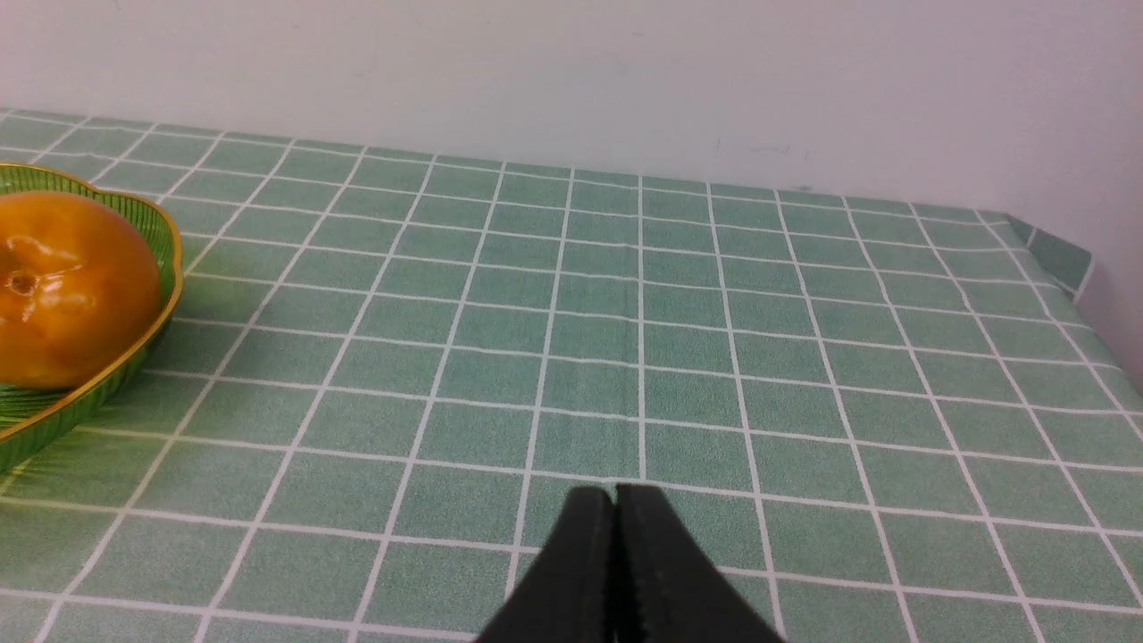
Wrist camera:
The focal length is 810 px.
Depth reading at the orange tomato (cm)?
29.6
